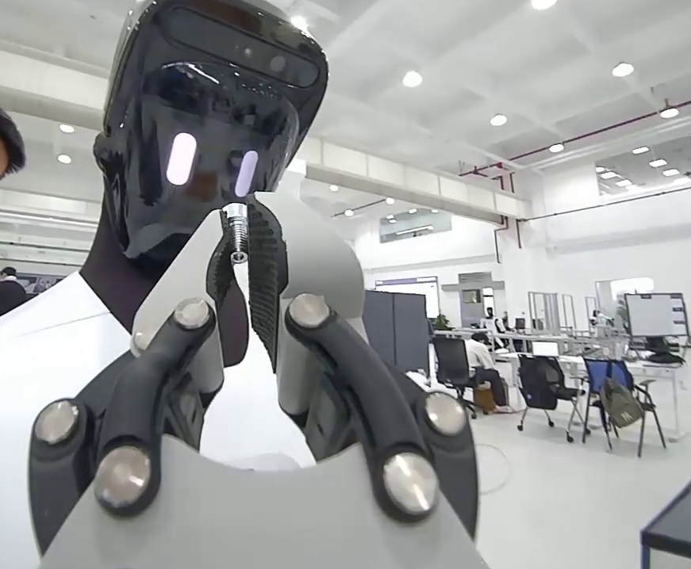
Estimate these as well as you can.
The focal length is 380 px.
<question>Give me the range from the camera to pixel (402, 153). (in meters) A rough figure will do. Return JSON.</question>
<answer>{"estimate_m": 6.7}</answer>
<question>How far does pixel (395, 224) lie from the point of view of this shot, in meters? A rough figure will do. Return JSON.</question>
<answer>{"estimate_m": 7.0}</answer>
<question>depth of pixel (679, 340)
(in meters) A rough figure will do. Return JSON.</question>
<answer>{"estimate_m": 5.4}</answer>
<question>I want to know how far pixel (465, 208) is from the camera. (in meters) A rough figure will do. Return JSON.</question>
<answer>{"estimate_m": 7.2}</answer>
<question>what's the real distance pixel (465, 208) to pixel (679, 340)
(in meters) A rough figure will do. Return JSON.</question>
<answer>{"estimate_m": 3.4}</answer>
<question>Roughly how far is pixel (26, 544) from pixel (402, 153) in the actual scene, in meters? A rough figure will do. Return JSON.</question>
<answer>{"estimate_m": 7.0}</answer>
